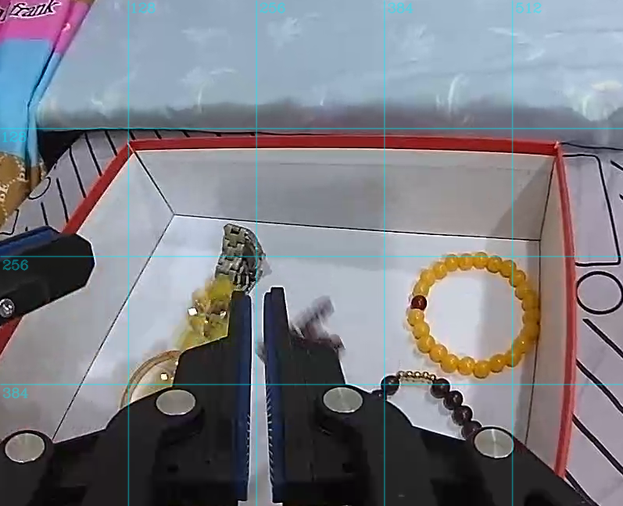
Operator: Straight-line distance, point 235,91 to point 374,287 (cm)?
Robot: 16.7 cm
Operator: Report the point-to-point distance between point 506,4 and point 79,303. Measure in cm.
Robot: 34.9 cm
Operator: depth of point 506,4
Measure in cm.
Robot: 30.5 cm
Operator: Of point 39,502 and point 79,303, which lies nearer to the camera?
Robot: point 39,502
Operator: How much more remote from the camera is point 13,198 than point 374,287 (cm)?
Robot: 13.7 cm
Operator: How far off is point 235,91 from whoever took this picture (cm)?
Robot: 31.2 cm
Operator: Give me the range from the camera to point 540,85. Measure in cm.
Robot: 24.7 cm
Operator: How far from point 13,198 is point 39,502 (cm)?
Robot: 40.2 cm
